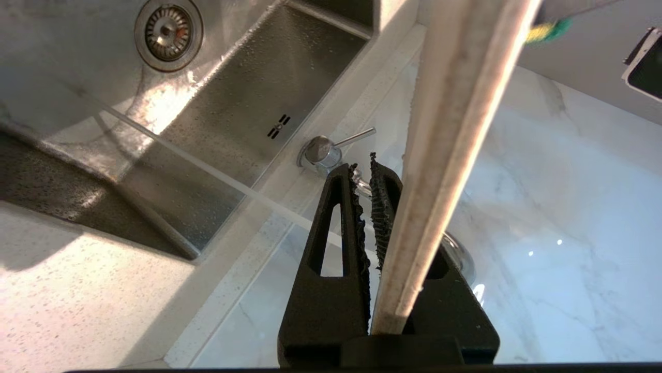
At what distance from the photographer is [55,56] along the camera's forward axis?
0.388 meters

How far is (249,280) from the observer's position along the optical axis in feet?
1.902

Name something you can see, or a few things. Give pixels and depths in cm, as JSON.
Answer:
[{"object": "sink", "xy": [248, 104], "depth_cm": 58.0}, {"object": "drain", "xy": [167, 31], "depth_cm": 49.2}, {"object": "faucet lever", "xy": [351, 139], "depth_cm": 50.3}, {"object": "marble wall", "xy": [569, 206], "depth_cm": 57.2}]

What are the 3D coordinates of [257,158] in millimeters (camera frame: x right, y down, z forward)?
(-120, -47, 546)

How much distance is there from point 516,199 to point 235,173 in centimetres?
48.9

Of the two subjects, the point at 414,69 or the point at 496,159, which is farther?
the point at 414,69

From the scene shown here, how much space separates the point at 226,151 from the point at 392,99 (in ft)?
1.140

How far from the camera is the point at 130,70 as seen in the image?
0.472 meters

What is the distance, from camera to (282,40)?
0.623 metres

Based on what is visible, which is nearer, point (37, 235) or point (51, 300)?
point (37, 235)

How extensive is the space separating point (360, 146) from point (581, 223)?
401 millimetres

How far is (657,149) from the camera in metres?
0.592

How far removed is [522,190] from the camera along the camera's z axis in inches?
23.39

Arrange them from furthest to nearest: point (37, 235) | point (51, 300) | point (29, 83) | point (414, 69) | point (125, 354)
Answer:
point (414, 69) > point (125, 354) > point (29, 83) > point (51, 300) > point (37, 235)

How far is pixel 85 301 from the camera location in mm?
328

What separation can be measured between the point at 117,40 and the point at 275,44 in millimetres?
266

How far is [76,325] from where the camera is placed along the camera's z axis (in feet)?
1.101

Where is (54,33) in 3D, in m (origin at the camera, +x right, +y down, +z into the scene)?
(-0.312, -0.174, 0.375)
